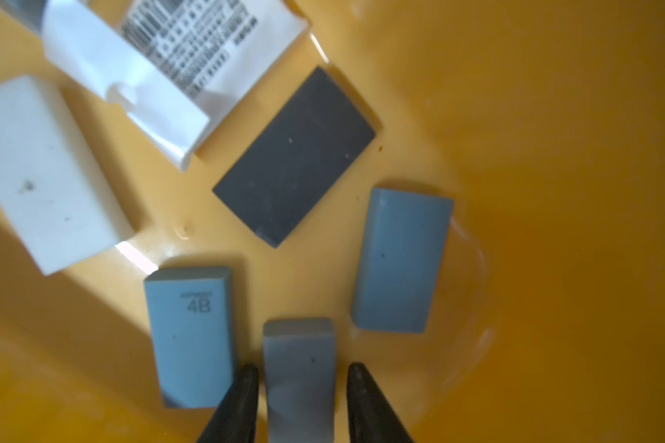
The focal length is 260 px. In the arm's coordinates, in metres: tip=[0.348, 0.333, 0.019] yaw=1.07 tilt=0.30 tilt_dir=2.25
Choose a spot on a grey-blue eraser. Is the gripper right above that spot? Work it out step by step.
Grey-blue eraser: at (298, 385)
Where the gripper would land: (297, 381)
Gap right in the image: about -0.001 m
Gap up in the image: about 0.004 m
Image right, in the arm's axes = (cos(yaw), sin(yaw)) = (cos(1.07), sin(1.07)) = (0.480, 0.877)
Image up, in the arm's axes = (-sin(yaw), cos(yaw)) = (-0.877, 0.480)
Move = gap right * image right + gap up * image up = -0.001 * (0.480, 0.877) + 0.004 * (-0.877, 0.480) = (-0.004, 0.001) m
New position = tip + move = (0.348, 0.333) + (-0.004, 0.001) = (0.344, 0.334) m
Length of the move = sqrt((-0.004)^2 + 0.001^2) = 0.004 m
Lined up (within 0.02 m)? 0.004 < 0.02, so yes
